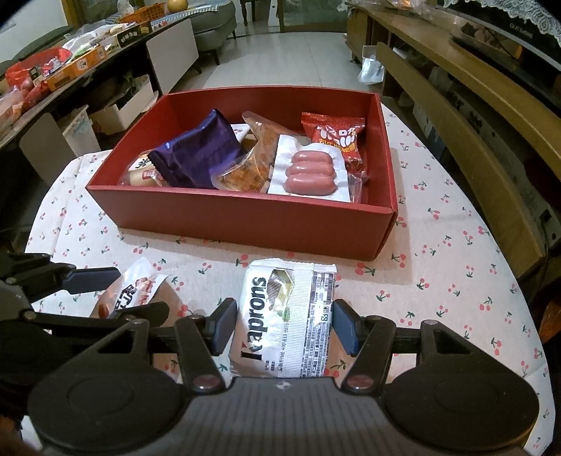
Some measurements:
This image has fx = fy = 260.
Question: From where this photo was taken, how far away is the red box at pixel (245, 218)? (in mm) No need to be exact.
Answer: 203 millimetres

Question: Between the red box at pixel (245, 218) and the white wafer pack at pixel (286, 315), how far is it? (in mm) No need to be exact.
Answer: 95 millimetres

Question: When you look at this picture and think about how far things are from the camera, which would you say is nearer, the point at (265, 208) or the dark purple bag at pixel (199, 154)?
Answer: the point at (265, 208)

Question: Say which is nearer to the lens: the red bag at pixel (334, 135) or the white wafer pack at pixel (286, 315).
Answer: the white wafer pack

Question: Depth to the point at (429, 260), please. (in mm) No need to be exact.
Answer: 214 millimetres

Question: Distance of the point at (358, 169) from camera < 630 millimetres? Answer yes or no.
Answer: yes

